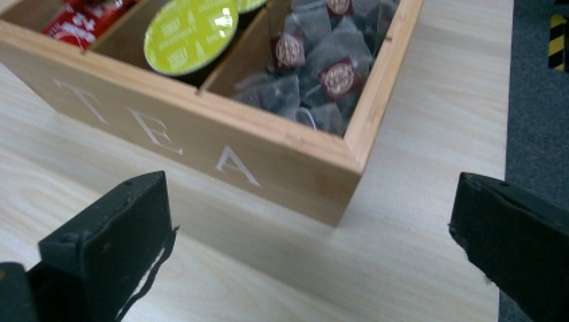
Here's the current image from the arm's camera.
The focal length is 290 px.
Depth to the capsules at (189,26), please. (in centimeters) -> The camera is 14.7 cm from the capsules at (189,26).
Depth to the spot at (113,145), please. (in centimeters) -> The camera is 20.9 cm from the spot at (113,145).
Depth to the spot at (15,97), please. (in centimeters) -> The camera is 23.4 cm from the spot at (15,97).
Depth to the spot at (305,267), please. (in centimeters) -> The camera is 16.6 cm from the spot at (305,267).
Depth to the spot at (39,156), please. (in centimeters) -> The camera is 20.6 cm from the spot at (39,156).
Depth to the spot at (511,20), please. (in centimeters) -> The camera is 26.7 cm from the spot at (511,20).
